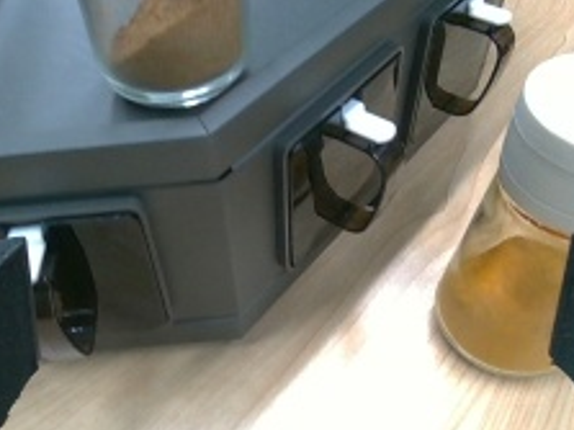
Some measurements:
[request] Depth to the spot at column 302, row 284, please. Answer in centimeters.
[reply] That's 28.6 cm.
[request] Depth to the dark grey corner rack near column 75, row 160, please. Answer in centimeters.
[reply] That's 16.1 cm.
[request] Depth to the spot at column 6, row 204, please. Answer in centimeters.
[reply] That's 17.1 cm.
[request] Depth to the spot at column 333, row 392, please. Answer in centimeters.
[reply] That's 24.7 cm.
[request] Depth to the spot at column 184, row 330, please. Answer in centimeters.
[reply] That's 24.4 cm.
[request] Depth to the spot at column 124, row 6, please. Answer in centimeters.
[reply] That's 16.3 cm.
